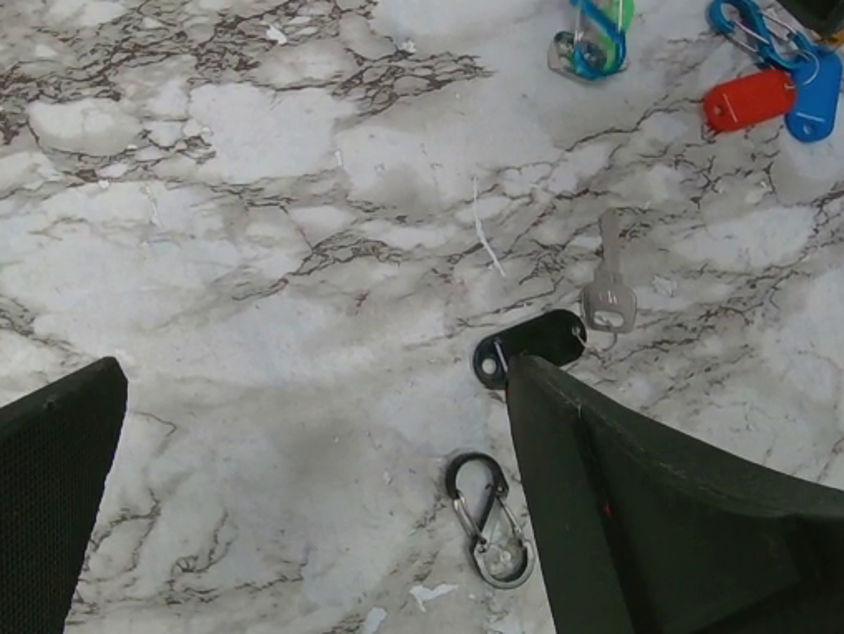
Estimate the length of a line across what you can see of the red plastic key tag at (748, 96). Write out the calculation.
True size ~ 2.0 cm
Opposite edges: (743, 79), (757, 121)
Apparent size = sqrt((757 - 743)**2 + (121 - 79)**2) = 44 px
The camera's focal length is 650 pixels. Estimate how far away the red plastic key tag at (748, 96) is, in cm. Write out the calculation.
Depth = focal length * true size / apparent size = 650 * 2.0 / 44 = 29.5 cm
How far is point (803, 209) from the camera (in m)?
0.292
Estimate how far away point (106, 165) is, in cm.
24.2
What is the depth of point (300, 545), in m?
0.231
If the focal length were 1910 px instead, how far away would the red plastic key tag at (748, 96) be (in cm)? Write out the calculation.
Depth = focal length * true size / apparent size = 1910 * 2.0 / 44 = 86.8 cm
